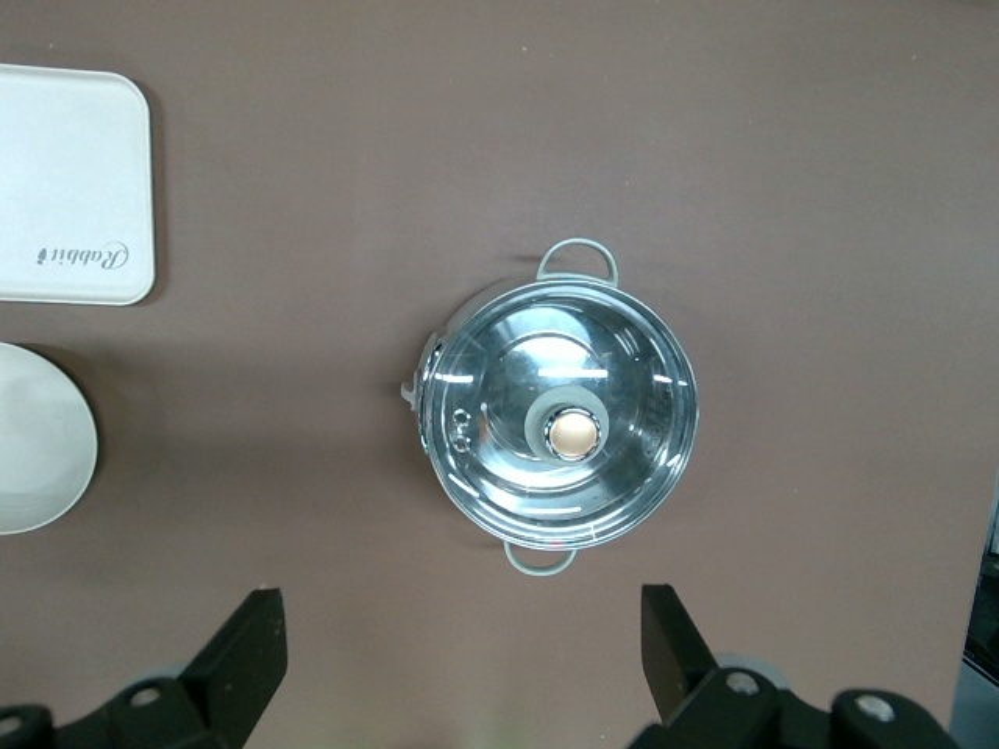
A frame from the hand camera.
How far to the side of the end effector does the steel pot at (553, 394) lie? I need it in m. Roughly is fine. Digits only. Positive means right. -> 0.05
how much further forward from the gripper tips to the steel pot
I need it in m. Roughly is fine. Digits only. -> 0.33
